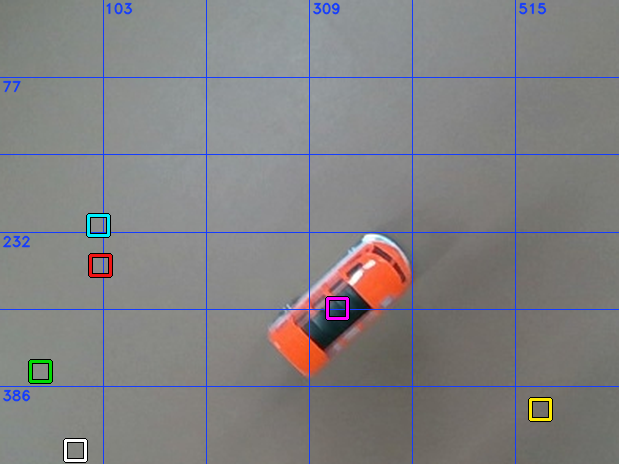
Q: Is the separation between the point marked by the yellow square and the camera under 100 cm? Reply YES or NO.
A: YES
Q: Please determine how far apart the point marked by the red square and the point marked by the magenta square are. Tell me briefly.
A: Looks like 20 cm.
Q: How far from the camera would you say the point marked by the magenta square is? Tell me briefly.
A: The camera is 46 cm from the point marked by the magenta square.
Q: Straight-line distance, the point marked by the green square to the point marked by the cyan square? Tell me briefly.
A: The distance is about 14 cm.
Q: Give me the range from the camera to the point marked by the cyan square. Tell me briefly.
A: 51 cm or so.
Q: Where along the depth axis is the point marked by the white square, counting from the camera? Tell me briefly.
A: It's 53 cm away.
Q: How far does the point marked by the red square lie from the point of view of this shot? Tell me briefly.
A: I'd estimate 51 cm.
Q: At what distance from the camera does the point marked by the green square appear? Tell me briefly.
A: That's 52 cm.
